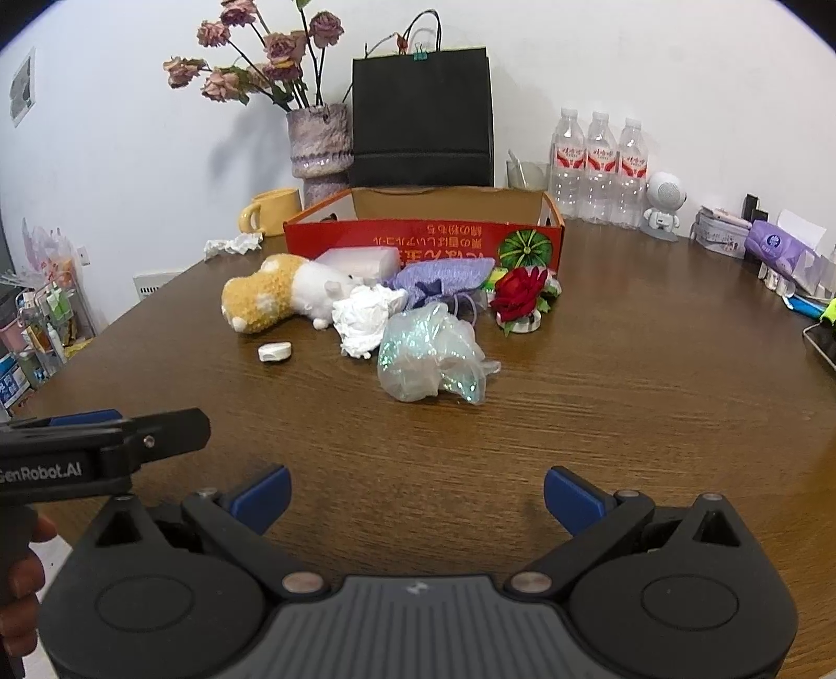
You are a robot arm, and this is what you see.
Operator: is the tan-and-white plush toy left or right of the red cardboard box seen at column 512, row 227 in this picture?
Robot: left
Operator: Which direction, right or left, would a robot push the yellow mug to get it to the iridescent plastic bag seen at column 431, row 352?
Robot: right
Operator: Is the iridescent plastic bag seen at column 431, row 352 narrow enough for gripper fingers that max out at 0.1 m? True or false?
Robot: true
